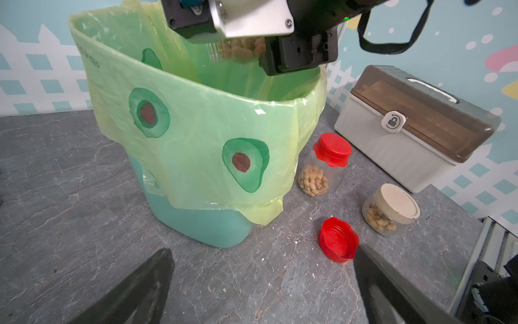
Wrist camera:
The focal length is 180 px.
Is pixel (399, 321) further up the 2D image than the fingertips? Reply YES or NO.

NO

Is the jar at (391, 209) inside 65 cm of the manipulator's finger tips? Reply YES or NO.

YES

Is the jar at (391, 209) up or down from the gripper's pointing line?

down

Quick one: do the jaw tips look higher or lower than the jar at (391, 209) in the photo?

lower

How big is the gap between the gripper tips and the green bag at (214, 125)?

8.2 cm

